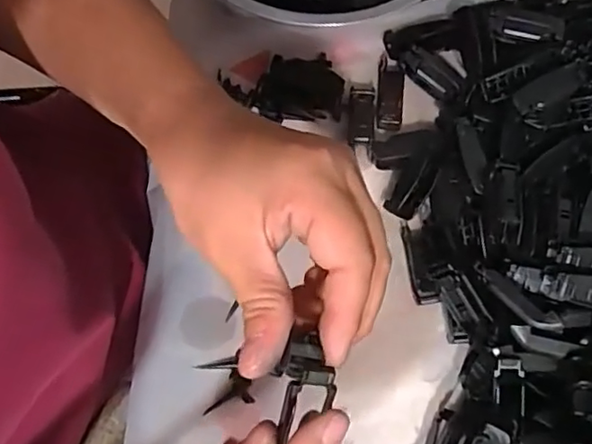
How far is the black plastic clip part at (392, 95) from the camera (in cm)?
37.7
